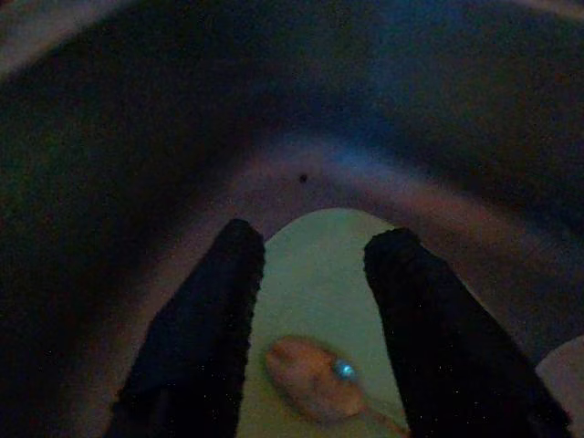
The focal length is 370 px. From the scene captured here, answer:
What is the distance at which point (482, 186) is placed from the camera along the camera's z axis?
0.31 meters

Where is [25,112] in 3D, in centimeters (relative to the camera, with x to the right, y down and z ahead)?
(-9.8, -3.7, 13.5)

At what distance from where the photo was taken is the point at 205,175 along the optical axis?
27.9 centimetres

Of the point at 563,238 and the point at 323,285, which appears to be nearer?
the point at 323,285

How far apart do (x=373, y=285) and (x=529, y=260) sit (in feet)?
0.91

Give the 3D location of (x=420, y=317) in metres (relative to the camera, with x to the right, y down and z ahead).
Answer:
(0.025, 0.020, 0.071)

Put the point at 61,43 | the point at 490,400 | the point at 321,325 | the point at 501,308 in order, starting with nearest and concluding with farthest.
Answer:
1. the point at 490,400
2. the point at 61,43
3. the point at 321,325
4. the point at 501,308

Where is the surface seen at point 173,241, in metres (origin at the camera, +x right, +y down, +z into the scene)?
(-0.082, 0.021, 0.259)

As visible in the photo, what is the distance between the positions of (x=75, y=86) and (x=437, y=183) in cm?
27.6

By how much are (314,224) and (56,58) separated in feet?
0.63

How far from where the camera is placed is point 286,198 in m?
0.32

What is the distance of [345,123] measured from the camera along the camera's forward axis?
1.014ft

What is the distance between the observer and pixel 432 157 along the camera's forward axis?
0.31 metres

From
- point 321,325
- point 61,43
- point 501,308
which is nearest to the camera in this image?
point 61,43

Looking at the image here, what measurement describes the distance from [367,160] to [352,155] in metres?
0.01

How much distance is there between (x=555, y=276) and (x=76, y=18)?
367 millimetres

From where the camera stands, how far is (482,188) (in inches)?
12.12

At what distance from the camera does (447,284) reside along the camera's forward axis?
7.1 centimetres

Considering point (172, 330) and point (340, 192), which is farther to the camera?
point (340, 192)

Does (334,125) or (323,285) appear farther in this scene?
(334,125)

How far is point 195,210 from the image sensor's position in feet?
0.91

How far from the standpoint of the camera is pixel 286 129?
312 mm

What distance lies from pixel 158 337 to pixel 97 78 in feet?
0.46
